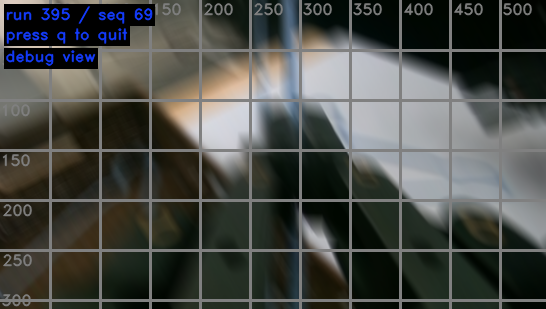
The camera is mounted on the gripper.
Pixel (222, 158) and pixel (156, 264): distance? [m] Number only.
0.363
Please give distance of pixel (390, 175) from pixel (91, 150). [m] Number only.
0.394
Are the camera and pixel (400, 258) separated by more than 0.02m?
yes
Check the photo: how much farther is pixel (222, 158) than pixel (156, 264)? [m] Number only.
0.359
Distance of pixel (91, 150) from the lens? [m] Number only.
0.345
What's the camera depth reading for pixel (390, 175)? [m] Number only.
0.388
